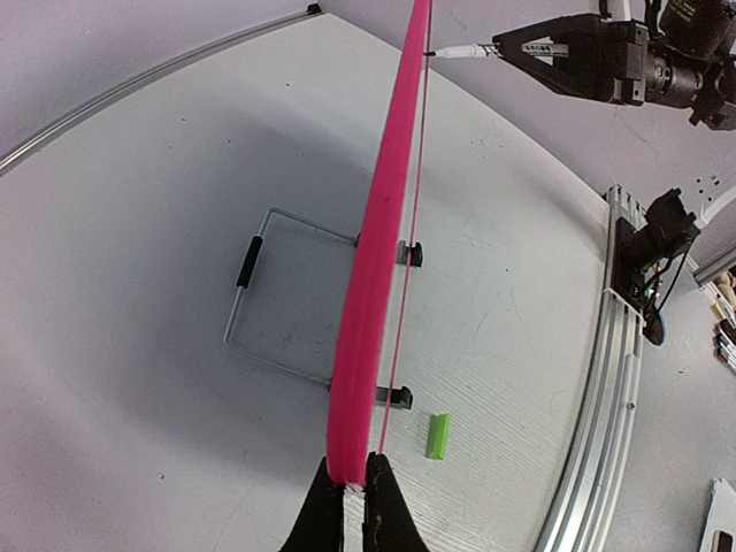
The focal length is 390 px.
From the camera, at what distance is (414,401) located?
13.61 inches

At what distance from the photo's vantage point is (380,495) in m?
0.072

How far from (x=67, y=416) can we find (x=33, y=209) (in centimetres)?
22.4

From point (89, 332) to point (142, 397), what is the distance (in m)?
0.076

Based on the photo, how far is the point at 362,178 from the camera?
471mm

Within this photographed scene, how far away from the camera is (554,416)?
38.1 cm

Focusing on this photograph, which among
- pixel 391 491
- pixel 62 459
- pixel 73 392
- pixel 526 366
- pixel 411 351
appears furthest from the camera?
pixel 526 366

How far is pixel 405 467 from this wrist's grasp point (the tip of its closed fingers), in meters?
0.252

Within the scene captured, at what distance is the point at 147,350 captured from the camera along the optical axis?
0.966 ft

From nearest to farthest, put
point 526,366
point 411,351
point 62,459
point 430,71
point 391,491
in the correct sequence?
point 391,491, point 62,459, point 411,351, point 526,366, point 430,71

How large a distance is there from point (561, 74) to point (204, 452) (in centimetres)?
39.2

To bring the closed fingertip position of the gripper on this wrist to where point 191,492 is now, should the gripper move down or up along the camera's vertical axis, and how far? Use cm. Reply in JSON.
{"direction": "down", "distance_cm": 12.0}

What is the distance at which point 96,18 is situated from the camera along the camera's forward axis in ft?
1.147

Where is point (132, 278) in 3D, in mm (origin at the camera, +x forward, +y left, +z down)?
(320, 208, 9)

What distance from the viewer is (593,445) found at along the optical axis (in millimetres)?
365

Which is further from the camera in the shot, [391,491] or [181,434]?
[181,434]

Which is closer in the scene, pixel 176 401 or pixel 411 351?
pixel 176 401

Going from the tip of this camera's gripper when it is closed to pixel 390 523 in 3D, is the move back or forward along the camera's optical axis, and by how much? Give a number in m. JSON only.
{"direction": "back", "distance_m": 0.031}

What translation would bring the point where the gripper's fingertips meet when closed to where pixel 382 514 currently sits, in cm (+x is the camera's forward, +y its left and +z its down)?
(-2.8, -0.4, -0.5)

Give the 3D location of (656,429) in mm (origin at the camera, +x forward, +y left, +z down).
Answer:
(404, -414, 223)

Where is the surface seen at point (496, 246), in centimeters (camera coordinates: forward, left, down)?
(48.4, -17.8, -2.9)

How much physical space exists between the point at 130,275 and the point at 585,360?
52.8 centimetres

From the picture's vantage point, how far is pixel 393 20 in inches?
27.26

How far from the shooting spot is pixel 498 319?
425mm

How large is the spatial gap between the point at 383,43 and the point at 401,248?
0.508 metres

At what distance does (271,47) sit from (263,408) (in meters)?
0.563

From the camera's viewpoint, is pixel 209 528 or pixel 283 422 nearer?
pixel 209 528
